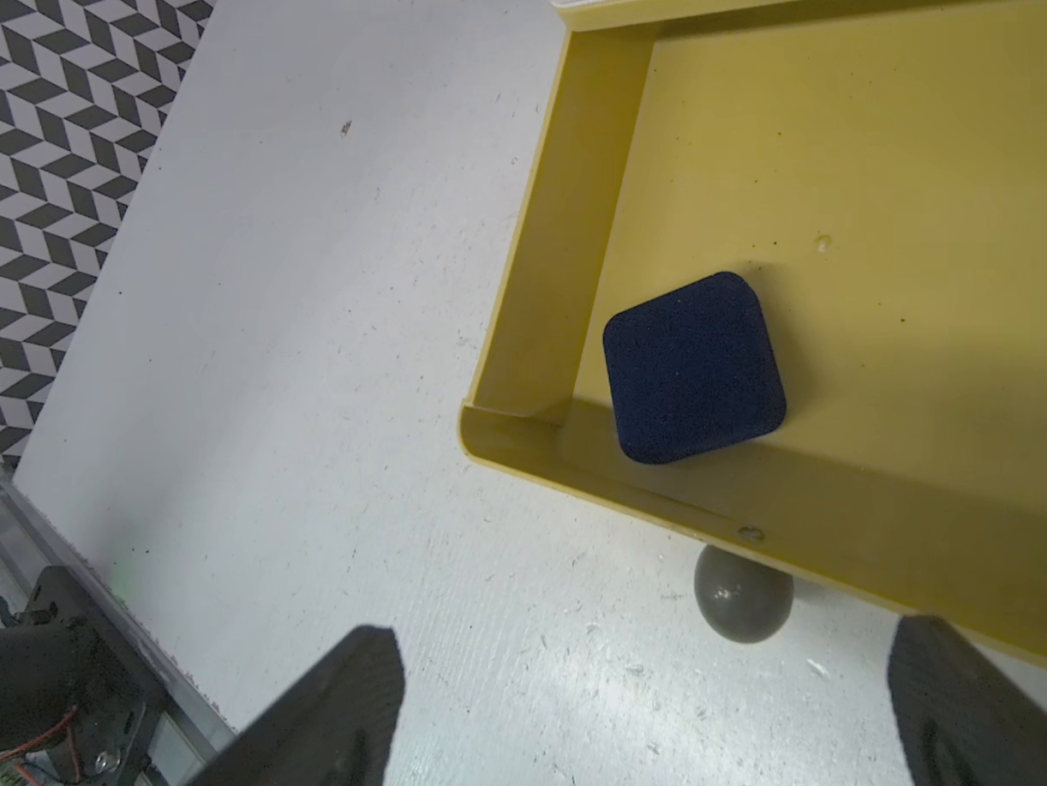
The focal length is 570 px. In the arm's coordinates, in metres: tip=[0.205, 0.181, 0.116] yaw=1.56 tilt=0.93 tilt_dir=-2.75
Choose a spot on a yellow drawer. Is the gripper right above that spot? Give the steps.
Yellow drawer: pixel (943, 150)
Spot straight below the gripper: (756, 609)
Error right in the picture ≈ 0.069 m
Error up in the picture ≈ 0.132 m
Picture right, in the arm's axes = (cos(yaw), sin(yaw)) = (cos(1.56), sin(1.56)) = (0.011, 1.000)
Picture up, in the arm's axes = (-sin(yaw), cos(yaw)) = (-1.000, 0.011)
Move = error right × picture right + error up × picture up = 0.069 × (0.011, 1.000) + 0.132 × (-1.000, 0.011) = (-0.131, 0.070) m
New position = tip + move = (0.205, 0.181) + (-0.131, 0.070) = (0.074, 0.251) m
Distance to move = √((-0.131)² + 0.070²) = 0.149 m
Lined up (within 0.02 m)? 0.149 ≥ 0.02, so no
